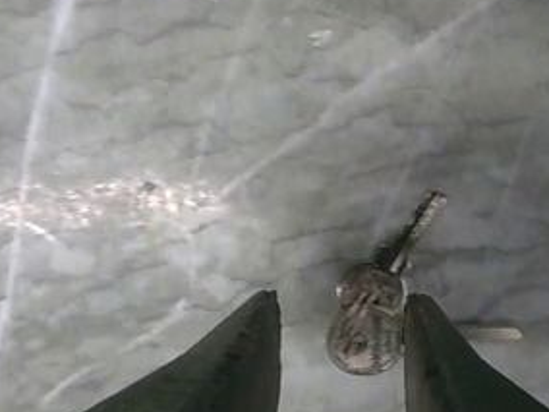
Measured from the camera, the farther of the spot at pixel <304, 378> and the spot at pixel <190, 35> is the spot at pixel <304, 378>.
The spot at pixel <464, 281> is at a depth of 16.6 centimeters.
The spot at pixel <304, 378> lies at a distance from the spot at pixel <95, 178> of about 6.5 centimeters.
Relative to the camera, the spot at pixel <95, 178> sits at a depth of 16.7 centimeters.
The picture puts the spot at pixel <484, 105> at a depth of 15.2 centimeters.
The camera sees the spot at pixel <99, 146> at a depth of 16.4 centimeters.
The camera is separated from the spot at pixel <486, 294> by 16.6 centimeters.
